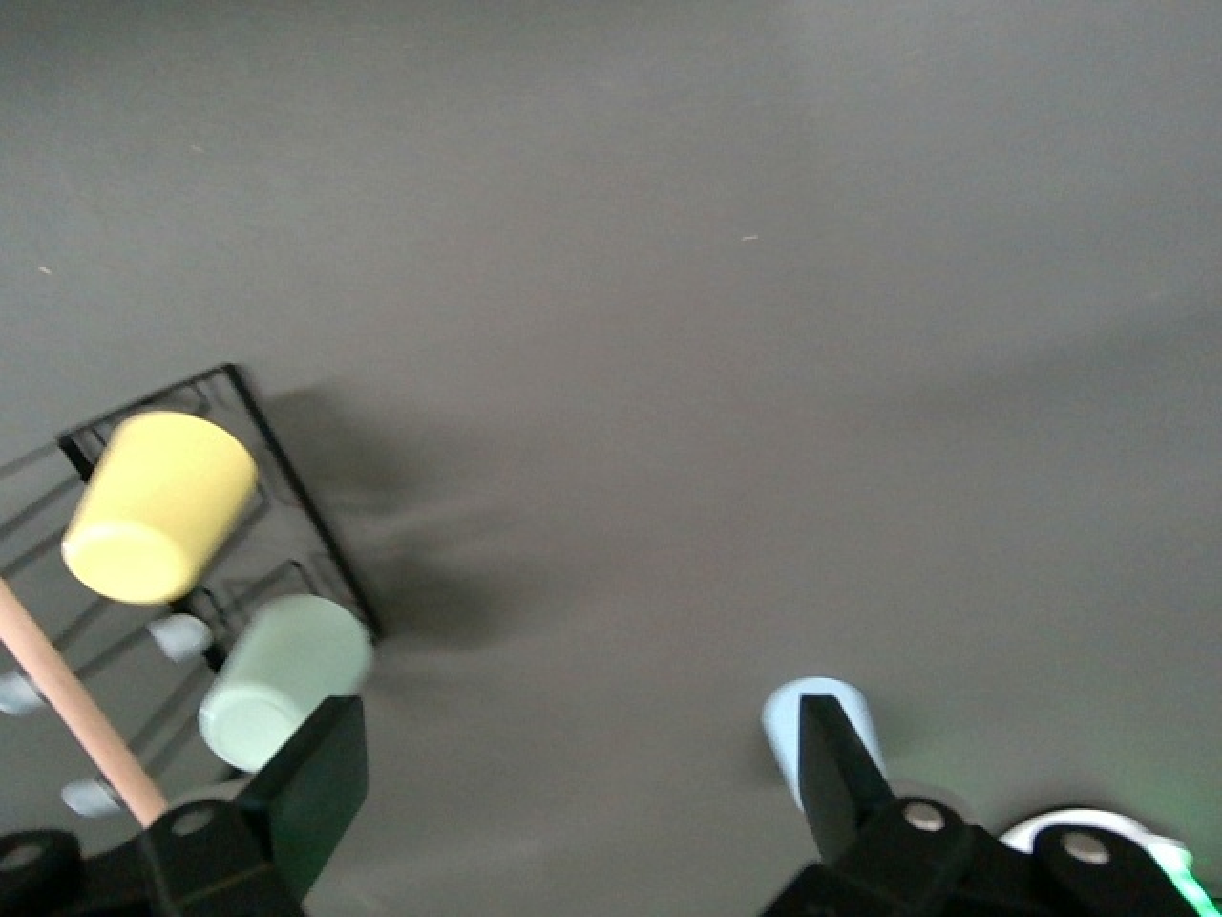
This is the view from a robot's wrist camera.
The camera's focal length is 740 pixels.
**how long is the yellow cup at (172, 486) actually, not in the image
Reply in plain English.**
Roughly 10.5 centimetres at its longest.

**What's the camera depth reading for the yellow cup at (172, 486)? Reply in plain English.**
I'd estimate 37.8 centimetres.

